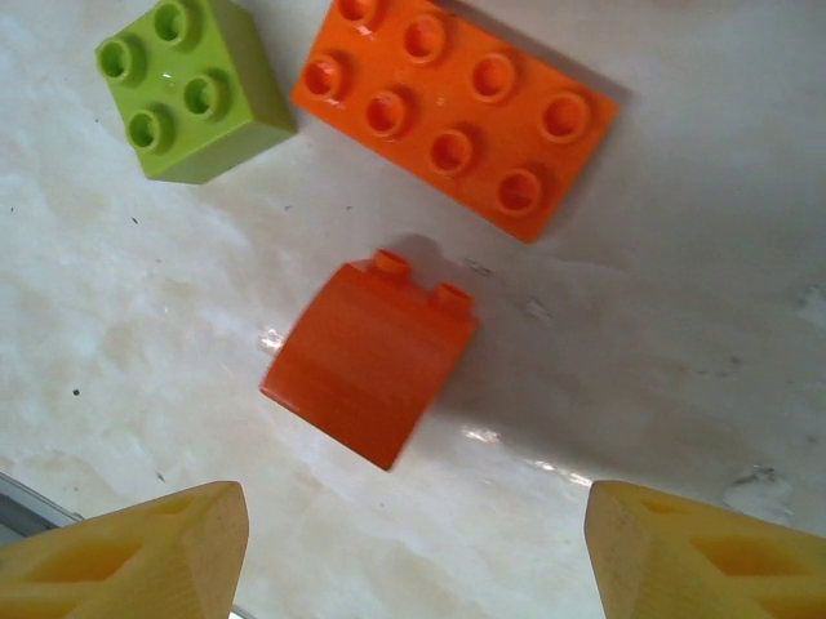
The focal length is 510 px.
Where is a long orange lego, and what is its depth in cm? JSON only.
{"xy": [454, 110], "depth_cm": 10.3}
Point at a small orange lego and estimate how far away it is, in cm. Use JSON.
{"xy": [371, 361], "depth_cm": 10.2}
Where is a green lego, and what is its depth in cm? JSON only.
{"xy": [191, 84], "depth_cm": 10.5}
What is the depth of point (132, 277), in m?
0.146
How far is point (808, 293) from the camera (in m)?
0.101
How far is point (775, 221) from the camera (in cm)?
10.1
